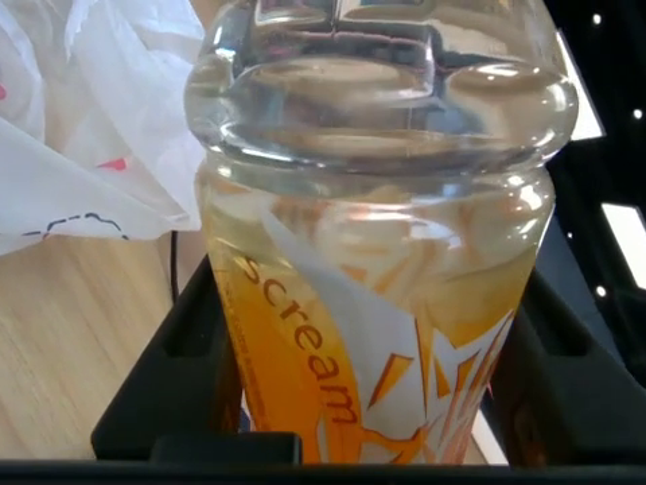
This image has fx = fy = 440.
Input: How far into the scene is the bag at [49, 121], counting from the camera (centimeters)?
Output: 23.3
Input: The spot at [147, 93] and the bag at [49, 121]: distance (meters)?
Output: 0.058
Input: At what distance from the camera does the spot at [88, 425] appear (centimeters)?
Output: 23.2
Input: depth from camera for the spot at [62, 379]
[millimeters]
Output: 228
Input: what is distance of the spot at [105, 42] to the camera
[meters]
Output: 0.214
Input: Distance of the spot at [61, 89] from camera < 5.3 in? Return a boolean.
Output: False
